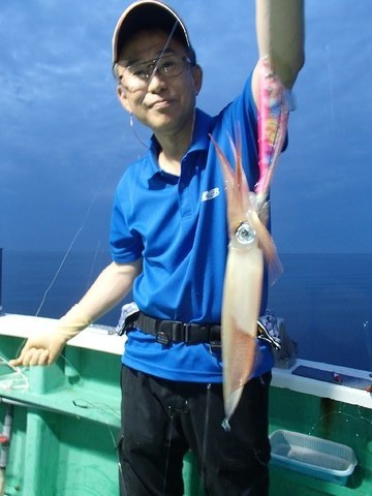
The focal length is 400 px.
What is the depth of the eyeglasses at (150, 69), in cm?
88.0
